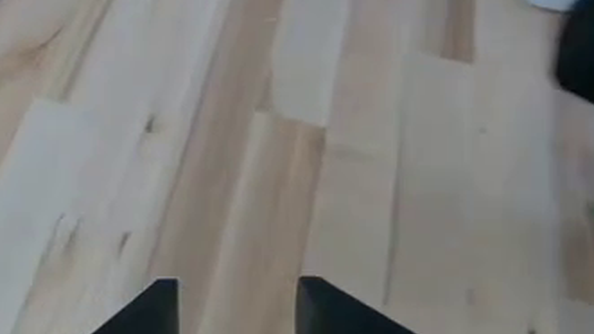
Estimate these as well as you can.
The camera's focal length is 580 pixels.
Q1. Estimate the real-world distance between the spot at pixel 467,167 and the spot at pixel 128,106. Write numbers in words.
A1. Twenty-one centimetres

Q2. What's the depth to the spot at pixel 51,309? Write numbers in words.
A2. Twenty-seven centimetres

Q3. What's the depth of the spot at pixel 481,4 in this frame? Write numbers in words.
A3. Forty-five centimetres

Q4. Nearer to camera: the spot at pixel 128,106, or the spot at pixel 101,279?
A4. The spot at pixel 101,279

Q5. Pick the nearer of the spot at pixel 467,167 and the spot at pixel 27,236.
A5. The spot at pixel 27,236

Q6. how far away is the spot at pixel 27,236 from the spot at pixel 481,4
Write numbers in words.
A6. Thirty-five centimetres

